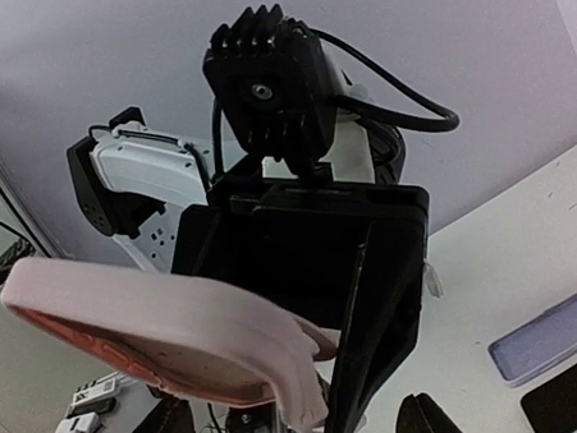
Input: camera to the point at (418, 31) distance pls
(in centimeters) Return JSON.
Output: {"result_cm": 66.0}
Input: What distance separates the point at (549, 152) from the camera in centimeters? Return JSON.
Output: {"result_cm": 74.4}
Input: How far into the scene is the point at (40, 267), counting from the camera in centimeters? Return JSON.
Output: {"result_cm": 8.6}
Input: How far does the camera sit from the point at (159, 162) in centimeters? Return JSON.
Output: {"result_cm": 36.2}
Input: I want to know how far the point at (305, 406) is from the camera. (in centimeters) Return JSON.
Output: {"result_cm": 9.2}
Input: Camera distance of the point at (168, 208) in centimeters? Return JSON.
Output: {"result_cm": 50.3}
